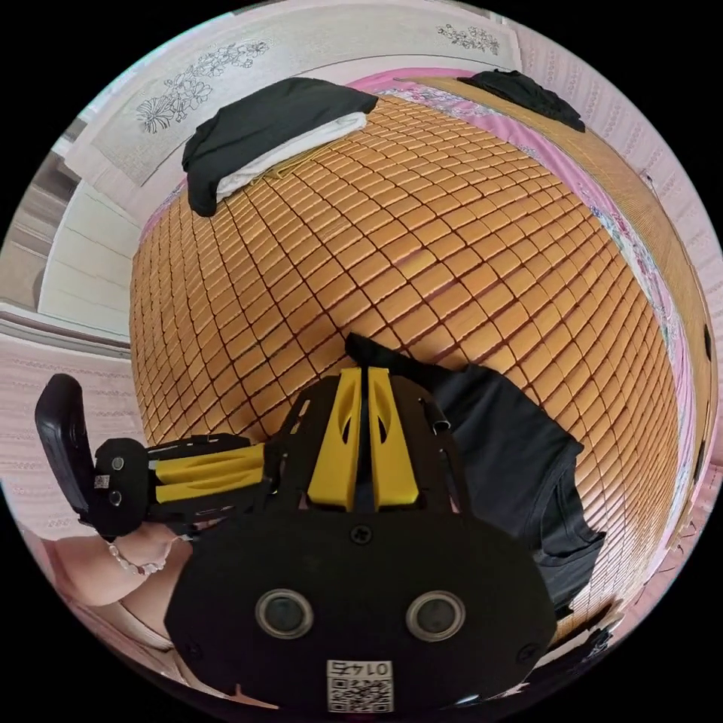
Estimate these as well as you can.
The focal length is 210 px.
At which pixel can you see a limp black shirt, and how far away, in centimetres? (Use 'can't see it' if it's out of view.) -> (x=512, y=459), 15.4 cm
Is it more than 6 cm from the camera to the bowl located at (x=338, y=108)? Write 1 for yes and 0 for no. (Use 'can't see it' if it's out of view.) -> can't see it
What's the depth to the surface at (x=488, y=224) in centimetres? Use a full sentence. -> The surface at (x=488, y=224) appears at a camera distance of 18.1 cm.
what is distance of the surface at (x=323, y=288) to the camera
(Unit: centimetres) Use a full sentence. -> Along the camera's viewing axis, the surface at (x=323, y=288) is 20.6 cm out.
